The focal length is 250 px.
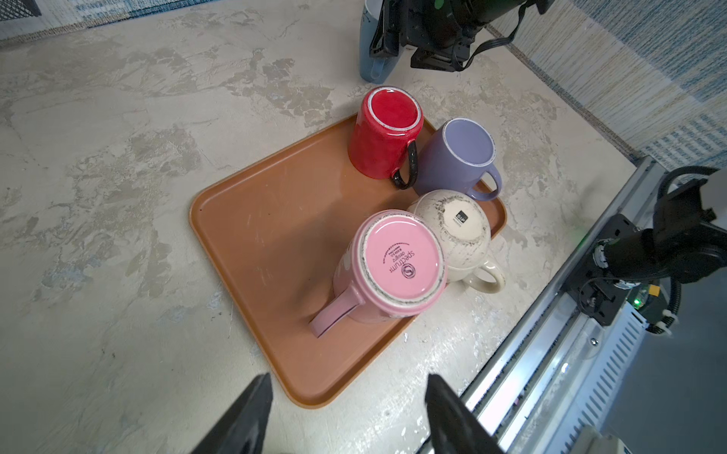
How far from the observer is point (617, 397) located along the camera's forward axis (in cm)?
32.0

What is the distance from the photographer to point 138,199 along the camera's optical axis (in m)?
0.311

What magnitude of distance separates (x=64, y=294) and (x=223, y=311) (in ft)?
0.517

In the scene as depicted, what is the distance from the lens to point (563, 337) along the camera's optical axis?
342mm

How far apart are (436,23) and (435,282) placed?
26.3 cm

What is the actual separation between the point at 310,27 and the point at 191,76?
9.45 inches

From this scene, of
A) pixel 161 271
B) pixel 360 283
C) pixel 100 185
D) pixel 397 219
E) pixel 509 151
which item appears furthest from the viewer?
pixel 509 151

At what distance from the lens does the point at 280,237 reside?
1.052 ft

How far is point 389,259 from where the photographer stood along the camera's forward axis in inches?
8.41

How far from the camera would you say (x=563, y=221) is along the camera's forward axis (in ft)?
1.367

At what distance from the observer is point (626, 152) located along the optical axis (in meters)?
0.529

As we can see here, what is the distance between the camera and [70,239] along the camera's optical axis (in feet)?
0.926

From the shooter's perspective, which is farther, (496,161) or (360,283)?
(496,161)

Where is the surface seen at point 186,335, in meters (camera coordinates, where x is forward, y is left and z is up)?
(0.267, 0.169, -0.115)

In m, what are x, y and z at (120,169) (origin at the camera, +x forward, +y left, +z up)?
(0.321, 0.288, 0.058)

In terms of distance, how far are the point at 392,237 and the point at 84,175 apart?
37.7 cm

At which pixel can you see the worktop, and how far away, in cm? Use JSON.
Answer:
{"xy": [117, 157], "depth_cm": 32.7}

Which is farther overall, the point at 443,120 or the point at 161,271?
the point at 443,120
